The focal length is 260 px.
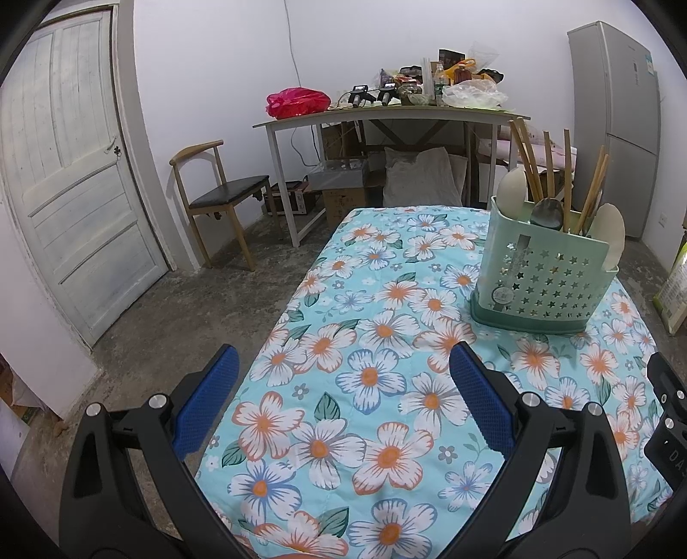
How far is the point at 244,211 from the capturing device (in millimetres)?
1768

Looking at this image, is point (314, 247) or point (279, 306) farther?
point (314, 247)

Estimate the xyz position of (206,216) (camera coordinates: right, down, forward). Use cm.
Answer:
(-84.4, -34.9, 142.8)

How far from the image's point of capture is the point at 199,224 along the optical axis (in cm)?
139.2

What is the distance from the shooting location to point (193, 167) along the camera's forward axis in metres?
1.272

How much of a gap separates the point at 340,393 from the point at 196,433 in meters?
0.187

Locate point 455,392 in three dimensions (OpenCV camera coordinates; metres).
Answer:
(0.105, 0.112, 0.217)

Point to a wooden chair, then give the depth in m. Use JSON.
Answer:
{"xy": [219, 194], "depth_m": 1.252}

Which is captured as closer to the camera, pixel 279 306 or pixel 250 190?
pixel 279 306

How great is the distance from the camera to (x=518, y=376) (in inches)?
8.48

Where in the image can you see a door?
(65, 172)

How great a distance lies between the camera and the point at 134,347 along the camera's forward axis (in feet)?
3.122

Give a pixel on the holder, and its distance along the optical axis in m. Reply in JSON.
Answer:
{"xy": [545, 280], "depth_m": 0.219}

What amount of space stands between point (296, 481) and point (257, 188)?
138.4 centimetres

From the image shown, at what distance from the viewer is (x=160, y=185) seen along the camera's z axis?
111.0 cm

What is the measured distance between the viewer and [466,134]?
154.1cm

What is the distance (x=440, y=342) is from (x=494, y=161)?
5.371 feet

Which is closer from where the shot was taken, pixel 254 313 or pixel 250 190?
pixel 254 313

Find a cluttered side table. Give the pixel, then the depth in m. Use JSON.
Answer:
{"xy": [387, 116], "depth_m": 0.904}

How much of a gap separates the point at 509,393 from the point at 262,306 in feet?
3.701

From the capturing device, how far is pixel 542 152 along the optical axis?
54.07 inches
